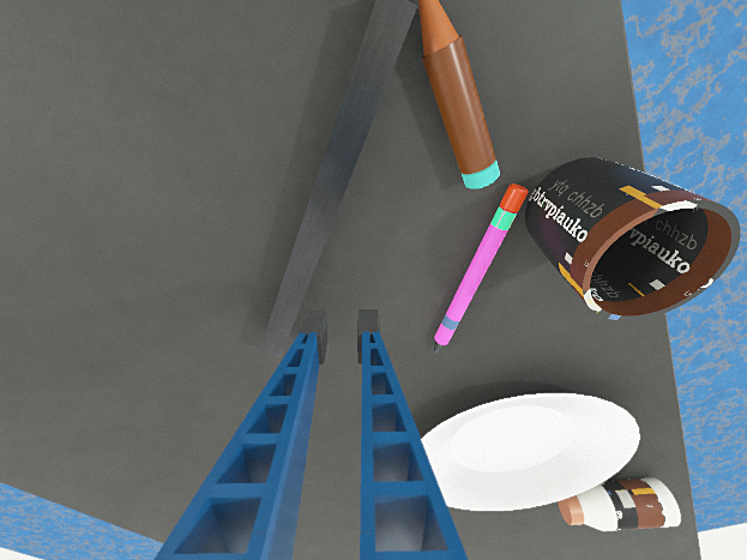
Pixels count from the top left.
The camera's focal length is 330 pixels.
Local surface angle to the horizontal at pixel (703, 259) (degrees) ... 90
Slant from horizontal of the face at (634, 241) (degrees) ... 88
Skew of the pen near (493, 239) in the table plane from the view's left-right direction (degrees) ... 76
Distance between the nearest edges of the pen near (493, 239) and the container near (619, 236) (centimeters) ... 0.6
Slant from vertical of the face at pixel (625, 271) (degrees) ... 1
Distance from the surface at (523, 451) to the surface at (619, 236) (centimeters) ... 28.8
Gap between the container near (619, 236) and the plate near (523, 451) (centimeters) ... 11.2
